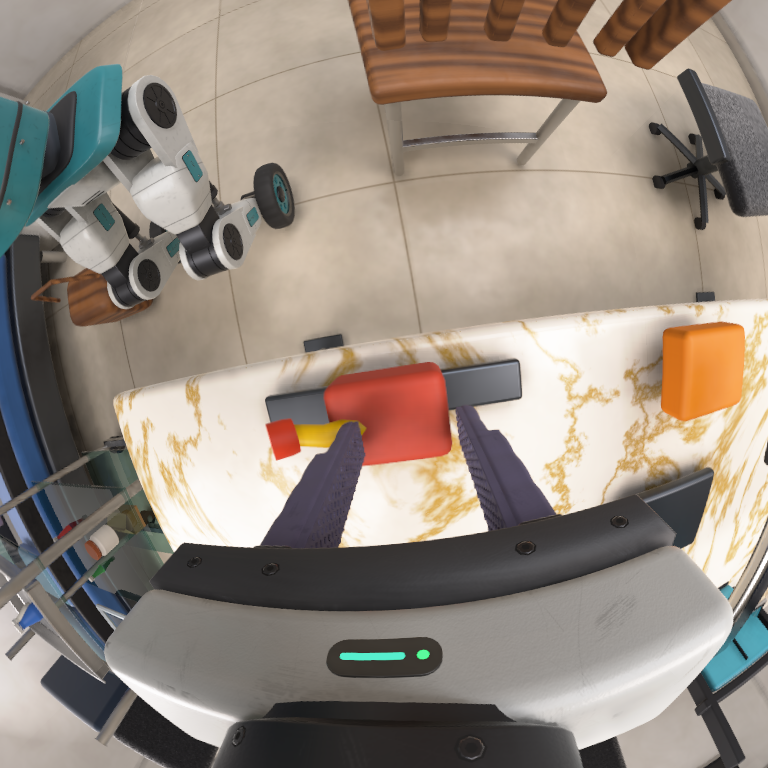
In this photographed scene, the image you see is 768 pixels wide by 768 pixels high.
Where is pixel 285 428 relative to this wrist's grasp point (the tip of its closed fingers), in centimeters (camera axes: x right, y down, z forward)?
(-8.0, -0.1, 0.5)

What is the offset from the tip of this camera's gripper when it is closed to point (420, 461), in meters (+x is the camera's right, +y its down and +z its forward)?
(0.018, 0.042, 0.097)

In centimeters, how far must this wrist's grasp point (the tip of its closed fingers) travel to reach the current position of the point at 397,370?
4.5

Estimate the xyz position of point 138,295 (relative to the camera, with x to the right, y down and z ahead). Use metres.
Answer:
(-0.587, -0.212, 0.634)

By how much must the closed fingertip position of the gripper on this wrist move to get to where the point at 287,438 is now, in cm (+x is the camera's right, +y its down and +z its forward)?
(-7.8, 0.5, 0.3)

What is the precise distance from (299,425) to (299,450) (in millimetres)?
17

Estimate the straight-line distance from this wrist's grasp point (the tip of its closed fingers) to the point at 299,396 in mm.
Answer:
113

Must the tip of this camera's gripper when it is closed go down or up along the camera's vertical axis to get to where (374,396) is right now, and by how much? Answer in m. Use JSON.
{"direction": "up", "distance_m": 0.022}

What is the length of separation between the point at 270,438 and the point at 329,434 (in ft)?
0.127

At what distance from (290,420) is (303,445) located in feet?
0.062

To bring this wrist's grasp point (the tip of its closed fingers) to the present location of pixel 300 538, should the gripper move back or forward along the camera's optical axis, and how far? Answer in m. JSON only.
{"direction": "back", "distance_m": 0.109}

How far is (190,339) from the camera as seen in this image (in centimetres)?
108.8

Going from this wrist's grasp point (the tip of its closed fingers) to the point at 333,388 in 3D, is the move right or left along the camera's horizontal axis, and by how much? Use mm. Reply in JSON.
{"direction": "left", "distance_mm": 48}

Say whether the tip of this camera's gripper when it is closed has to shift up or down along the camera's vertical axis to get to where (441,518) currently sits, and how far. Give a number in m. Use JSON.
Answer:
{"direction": "down", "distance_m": 0.106}

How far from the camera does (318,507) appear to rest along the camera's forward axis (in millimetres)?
115

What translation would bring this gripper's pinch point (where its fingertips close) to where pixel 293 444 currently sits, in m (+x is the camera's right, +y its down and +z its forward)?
(-0.075, 0.010, 0.005)

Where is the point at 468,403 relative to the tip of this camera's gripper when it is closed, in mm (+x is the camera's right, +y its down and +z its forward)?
(53, -14, 61)

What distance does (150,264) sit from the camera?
0.659 metres

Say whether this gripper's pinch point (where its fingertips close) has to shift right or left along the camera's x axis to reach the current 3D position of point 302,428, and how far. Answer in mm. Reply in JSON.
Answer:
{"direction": "left", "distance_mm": 69}

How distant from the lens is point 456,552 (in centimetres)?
6.6
